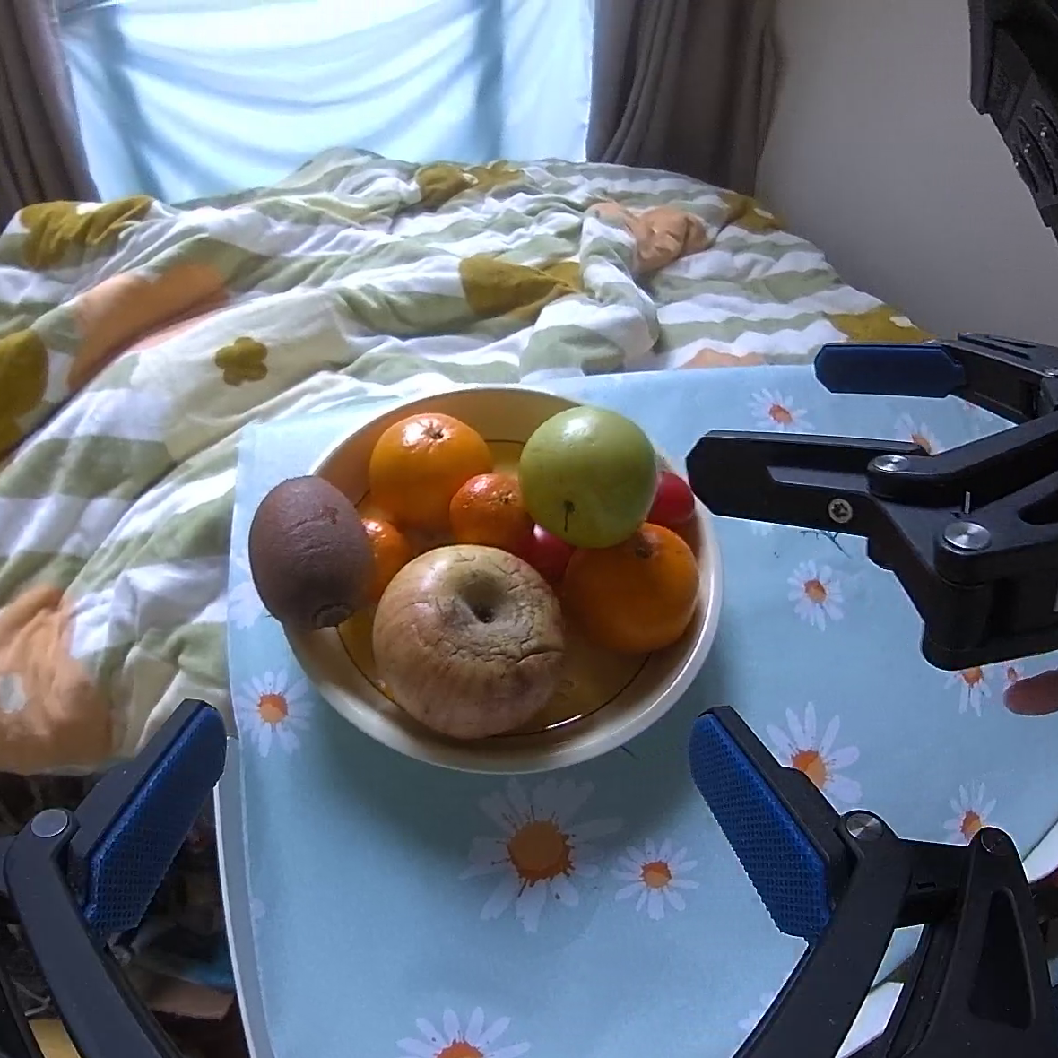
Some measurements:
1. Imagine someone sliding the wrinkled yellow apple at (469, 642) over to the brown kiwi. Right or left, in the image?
left
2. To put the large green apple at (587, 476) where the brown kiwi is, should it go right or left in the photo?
left
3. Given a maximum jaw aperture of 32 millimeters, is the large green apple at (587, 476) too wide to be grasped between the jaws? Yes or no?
yes
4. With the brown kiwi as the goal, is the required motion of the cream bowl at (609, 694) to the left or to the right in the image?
left
